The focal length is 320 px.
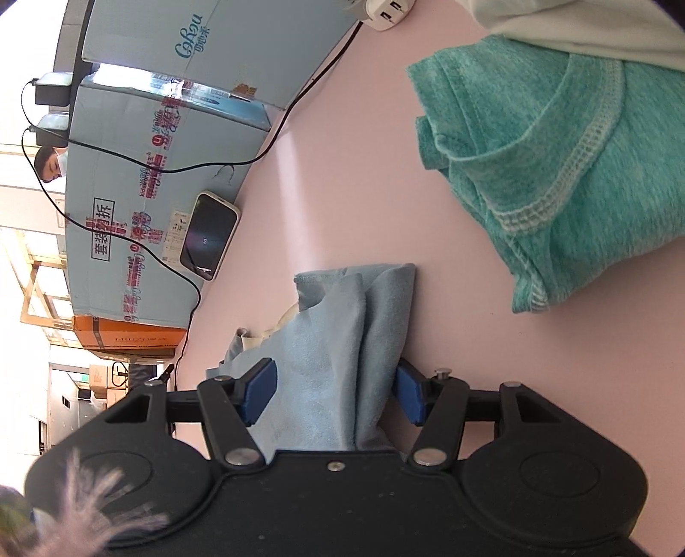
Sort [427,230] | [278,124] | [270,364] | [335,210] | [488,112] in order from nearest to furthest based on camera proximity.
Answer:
[488,112] < [270,364] < [427,230] < [335,210] < [278,124]

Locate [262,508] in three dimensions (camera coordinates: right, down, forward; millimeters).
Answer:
(-12, 37, 43)

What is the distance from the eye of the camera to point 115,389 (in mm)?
3432

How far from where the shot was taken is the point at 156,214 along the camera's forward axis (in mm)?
421

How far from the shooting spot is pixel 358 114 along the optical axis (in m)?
0.223

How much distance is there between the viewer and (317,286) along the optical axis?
0.211 metres

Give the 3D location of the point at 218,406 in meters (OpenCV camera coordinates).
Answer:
(-0.031, 0.031, 0.076)

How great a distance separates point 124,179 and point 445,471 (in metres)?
0.482

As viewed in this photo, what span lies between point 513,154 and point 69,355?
545.6 centimetres

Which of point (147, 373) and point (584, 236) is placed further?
point (147, 373)

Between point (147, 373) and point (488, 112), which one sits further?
point (147, 373)

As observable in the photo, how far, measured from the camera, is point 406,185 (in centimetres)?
17.3

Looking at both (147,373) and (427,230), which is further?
(147,373)

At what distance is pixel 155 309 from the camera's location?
1.884 feet

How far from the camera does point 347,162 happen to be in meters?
0.226

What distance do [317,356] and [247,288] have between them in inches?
7.81

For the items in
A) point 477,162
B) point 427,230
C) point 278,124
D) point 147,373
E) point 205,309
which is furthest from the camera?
point 147,373

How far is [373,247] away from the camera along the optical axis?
0.628ft

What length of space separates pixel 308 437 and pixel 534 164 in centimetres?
17.4

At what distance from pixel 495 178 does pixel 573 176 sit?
25mm

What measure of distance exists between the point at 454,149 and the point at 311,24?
11.65 inches

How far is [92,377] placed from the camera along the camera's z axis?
131.16 inches

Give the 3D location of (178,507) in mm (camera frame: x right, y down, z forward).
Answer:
(-27, 37, 40)
